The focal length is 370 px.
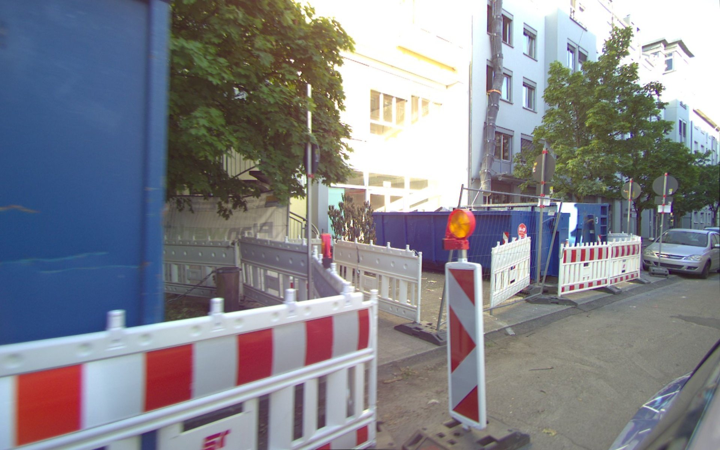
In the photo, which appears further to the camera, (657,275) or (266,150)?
(657,275)

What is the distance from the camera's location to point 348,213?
424 inches

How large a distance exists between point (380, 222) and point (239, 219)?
7.19 m

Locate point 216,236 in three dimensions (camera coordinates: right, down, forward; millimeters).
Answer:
(-2515, 282, 6751)

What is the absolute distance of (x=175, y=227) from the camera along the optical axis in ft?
23.7

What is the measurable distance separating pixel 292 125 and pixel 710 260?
44.0 ft

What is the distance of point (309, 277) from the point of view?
8.94m

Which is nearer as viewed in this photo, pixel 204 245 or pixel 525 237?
pixel 204 245

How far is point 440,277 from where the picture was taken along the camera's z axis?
9844mm

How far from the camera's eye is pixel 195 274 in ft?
21.7

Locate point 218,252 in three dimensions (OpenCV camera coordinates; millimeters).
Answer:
(-2316, 510, 6294)

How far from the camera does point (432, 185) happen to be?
18035 mm

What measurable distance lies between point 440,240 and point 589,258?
376cm

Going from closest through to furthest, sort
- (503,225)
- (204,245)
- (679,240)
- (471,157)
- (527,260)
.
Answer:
(204,245), (527,260), (503,225), (679,240), (471,157)

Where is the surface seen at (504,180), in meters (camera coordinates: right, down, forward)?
(7.51, -1.96, 18.77)

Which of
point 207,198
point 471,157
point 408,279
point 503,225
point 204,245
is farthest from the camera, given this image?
point 471,157

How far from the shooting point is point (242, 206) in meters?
6.57

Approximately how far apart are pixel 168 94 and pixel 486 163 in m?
16.8

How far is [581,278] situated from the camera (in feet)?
25.1

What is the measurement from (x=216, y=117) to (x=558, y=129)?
14422 millimetres

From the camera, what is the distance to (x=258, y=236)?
6.15 metres

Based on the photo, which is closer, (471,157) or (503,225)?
(503,225)

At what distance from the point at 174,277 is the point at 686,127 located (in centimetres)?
4946
